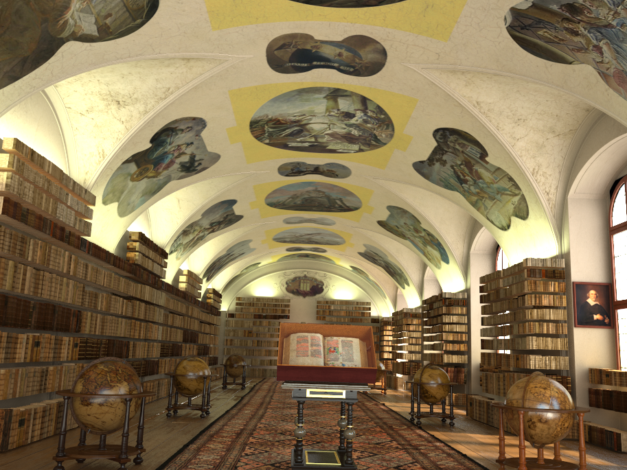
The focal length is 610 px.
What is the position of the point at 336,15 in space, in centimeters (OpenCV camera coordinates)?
(40, -390, 1083)

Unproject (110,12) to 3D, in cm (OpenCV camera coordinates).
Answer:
(-312, -343, 940)

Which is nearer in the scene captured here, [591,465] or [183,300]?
[591,465]

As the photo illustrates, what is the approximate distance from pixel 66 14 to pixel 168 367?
15440mm

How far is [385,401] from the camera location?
21.4 m

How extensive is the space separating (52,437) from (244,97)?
8.02m

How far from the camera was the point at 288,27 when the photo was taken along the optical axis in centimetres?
1120

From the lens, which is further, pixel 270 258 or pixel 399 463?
pixel 270 258

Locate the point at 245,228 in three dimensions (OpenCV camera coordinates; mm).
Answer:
(-3100, -282, 27795)

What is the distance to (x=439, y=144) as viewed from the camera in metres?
15.3

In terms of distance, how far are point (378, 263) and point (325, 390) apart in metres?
25.0

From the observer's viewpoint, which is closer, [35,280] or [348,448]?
[348,448]

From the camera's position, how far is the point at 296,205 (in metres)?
24.9

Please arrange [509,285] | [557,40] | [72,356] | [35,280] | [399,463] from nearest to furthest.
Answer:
[399,463] < [557,40] < [35,280] < [72,356] < [509,285]

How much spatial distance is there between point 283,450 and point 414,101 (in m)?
8.04

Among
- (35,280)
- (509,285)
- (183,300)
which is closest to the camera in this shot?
(35,280)

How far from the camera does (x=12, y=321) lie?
9714 mm

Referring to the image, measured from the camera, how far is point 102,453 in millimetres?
7718

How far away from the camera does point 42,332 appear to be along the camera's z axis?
12.6 metres

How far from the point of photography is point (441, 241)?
71.7 feet

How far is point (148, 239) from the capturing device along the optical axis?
60.1 feet

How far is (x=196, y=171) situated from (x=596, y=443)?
39.8ft

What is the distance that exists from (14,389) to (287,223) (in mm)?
18832
